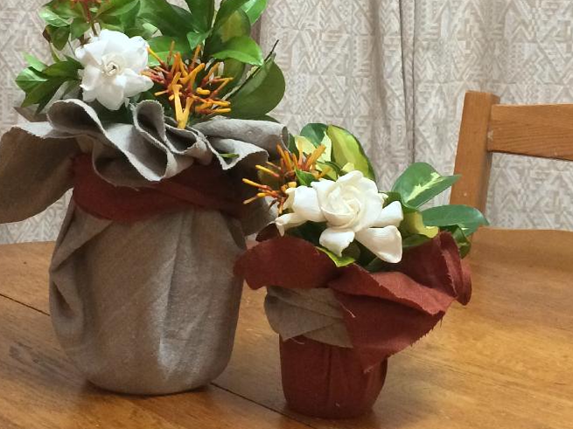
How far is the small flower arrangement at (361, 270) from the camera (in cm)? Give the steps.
Edges: (333, 124), (333, 419)
Physical size ≈ 20.4 cm
Size in the image = 419 − 124 = 295 px
Focal length ≈ 970 px
Distance from the camera = focal length × physical size ÷ size in the image = 970 × 20.4 ÷ 295 = 67.1 cm
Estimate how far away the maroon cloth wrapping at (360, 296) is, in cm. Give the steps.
Edges: (240, 277), (468, 272)
Physical size ≈ 15.5 cm
Size in the image = √((468 − 240)² + (277 − 272)²) = 228 px
Distance from the camera = focal length × physical size ÷ size in the image = 970 × 15.5 ÷ 228 = 65.9 cm
